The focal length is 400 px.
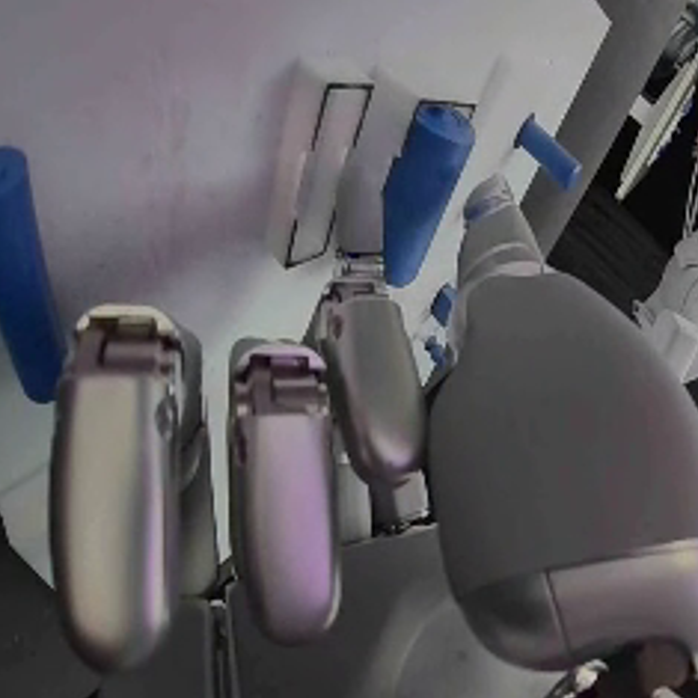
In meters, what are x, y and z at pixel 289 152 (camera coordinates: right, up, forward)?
(-0.019, 0.048, 0.117)

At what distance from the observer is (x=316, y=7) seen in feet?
0.308

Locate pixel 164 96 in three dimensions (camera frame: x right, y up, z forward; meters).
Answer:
(-0.046, 0.046, 0.083)

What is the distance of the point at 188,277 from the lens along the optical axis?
0.125m

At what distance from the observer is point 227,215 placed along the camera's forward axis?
0.121m

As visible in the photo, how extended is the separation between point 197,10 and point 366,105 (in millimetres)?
56

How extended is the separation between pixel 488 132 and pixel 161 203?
167 mm

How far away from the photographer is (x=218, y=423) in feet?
0.597

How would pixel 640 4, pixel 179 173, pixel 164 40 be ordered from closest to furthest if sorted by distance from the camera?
pixel 164 40 → pixel 179 173 → pixel 640 4

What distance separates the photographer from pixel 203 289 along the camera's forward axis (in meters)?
0.133

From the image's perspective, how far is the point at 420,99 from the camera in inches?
4.74

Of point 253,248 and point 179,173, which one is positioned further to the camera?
point 253,248

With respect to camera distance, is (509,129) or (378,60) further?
(509,129)

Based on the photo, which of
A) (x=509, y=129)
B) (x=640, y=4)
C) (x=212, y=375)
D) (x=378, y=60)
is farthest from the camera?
(x=640, y=4)

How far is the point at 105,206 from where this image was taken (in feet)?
0.294

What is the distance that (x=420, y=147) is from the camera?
4.99 inches

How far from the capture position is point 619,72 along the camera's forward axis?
0.329 metres

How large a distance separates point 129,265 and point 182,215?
0.019 m

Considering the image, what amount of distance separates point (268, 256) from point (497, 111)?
5.34 inches

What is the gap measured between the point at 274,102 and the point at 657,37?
21.87 inches

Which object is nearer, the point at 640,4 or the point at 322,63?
the point at 322,63

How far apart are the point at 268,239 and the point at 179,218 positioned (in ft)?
0.122

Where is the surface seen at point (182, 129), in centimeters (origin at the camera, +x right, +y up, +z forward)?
(-4.4, 4.3, 9.3)
